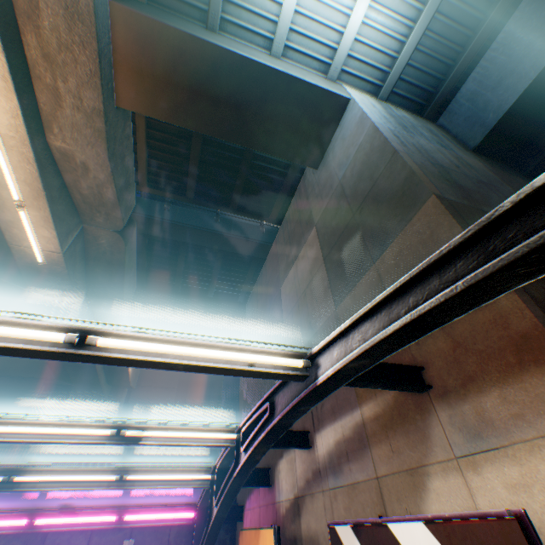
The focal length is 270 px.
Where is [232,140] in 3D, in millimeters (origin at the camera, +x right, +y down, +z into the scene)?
(-1159, -3876, 7977)

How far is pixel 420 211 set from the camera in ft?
13.7

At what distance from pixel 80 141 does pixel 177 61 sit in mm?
3199

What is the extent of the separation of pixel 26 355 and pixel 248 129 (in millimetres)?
7377

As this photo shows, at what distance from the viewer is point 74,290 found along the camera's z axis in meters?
10.3

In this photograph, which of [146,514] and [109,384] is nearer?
[146,514]

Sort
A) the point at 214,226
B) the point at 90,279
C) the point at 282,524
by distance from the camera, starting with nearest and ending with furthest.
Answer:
the point at 282,524 < the point at 90,279 < the point at 214,226

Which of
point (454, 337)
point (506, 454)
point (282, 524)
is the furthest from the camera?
point (282, 524)

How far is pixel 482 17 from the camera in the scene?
736 centimetres

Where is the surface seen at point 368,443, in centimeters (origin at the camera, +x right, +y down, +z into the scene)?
(151, 269, 430)

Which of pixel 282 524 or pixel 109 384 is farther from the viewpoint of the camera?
pixel 109 384

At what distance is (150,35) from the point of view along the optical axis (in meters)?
6.22

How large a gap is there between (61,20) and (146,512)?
1302cm

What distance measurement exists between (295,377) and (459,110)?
32.3 ft

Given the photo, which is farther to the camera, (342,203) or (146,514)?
(146,514)

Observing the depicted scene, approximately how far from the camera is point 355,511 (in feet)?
14.1

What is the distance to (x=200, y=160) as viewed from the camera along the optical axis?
10.1m

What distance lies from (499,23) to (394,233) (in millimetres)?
8100

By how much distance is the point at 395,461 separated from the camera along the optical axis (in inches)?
147

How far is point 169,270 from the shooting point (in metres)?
14.2

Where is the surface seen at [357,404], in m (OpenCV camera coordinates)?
(1.47, 2.28, 4.73)

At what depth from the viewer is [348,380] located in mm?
2879

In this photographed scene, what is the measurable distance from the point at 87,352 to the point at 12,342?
2.01ft
